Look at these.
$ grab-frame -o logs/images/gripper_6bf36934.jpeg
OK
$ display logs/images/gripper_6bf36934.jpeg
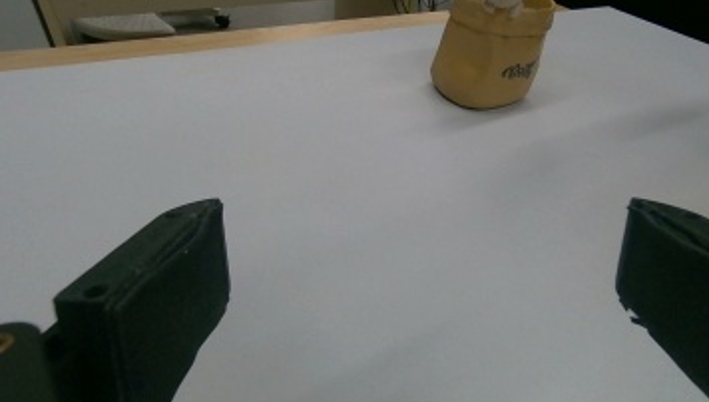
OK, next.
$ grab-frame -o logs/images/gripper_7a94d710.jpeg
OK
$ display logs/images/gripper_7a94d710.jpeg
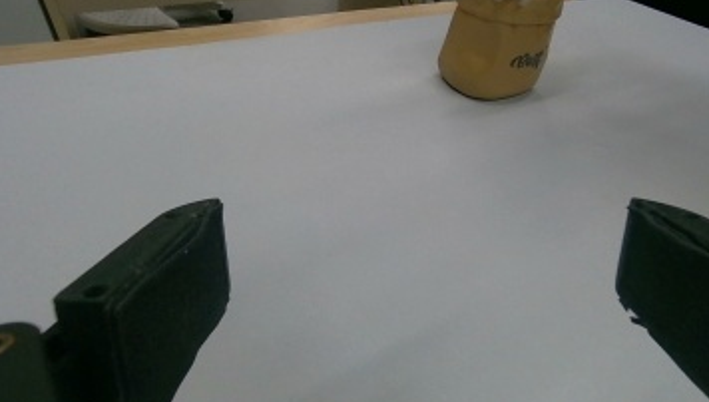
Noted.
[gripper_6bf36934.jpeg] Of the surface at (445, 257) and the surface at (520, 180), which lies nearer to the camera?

the surface at (445, 257)

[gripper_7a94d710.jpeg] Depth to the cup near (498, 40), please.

297 mm

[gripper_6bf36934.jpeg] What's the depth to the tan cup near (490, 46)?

300 mm

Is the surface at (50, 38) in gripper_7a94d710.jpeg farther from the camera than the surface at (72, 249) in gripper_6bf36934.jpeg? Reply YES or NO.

YES

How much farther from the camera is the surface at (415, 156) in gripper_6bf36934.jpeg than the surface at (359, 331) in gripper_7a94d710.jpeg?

106 mm

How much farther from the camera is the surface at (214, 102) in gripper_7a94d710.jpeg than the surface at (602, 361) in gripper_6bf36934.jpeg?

127 mm

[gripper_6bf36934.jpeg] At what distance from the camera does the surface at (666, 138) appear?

324 mm

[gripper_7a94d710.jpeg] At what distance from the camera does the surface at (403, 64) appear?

371 mm

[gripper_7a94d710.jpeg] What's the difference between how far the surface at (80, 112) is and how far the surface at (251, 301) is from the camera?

99 mm

